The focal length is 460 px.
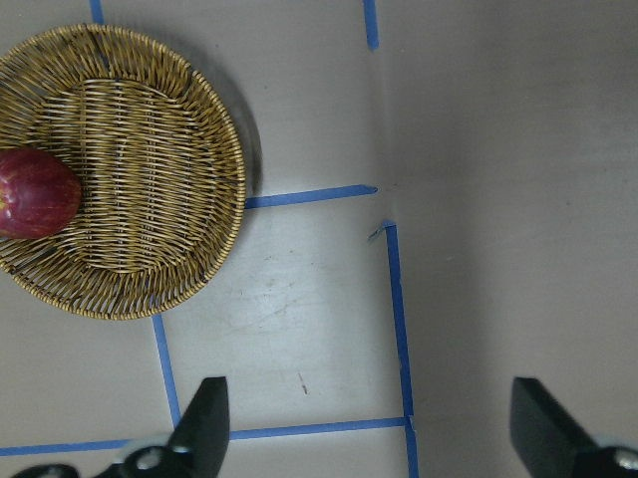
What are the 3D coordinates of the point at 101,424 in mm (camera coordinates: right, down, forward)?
(-231, 193, 484)

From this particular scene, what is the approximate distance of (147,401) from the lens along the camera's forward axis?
47.7cm

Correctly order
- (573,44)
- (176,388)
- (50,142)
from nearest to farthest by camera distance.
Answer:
(573,44) < (50,142) < (176,388)

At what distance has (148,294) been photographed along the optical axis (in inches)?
16.94

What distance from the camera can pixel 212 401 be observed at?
0.427 ft

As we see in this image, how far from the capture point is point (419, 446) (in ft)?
1.55

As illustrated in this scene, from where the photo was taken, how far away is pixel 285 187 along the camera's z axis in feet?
1.41

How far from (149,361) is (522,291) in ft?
1.23

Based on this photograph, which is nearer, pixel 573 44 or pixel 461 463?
pixel 573 44

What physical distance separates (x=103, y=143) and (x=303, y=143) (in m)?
0.18

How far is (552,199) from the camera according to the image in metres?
0.42

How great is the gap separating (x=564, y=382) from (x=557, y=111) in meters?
0.26

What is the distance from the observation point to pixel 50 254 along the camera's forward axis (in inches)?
17.15

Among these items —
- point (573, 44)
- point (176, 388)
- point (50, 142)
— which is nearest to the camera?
point (573, 44)

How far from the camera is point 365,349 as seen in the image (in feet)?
1.50

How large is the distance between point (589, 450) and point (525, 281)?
351 mm

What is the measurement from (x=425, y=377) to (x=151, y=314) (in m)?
0.27

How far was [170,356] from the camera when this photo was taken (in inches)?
18.36

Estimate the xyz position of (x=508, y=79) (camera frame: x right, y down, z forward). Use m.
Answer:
(0.163, -0.141, 0.404)

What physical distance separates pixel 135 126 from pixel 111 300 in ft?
0.53

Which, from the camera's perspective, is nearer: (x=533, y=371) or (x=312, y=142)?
(x=312, y=142)

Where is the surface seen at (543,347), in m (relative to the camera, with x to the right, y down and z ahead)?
(0.214, 0.103, 0.446)
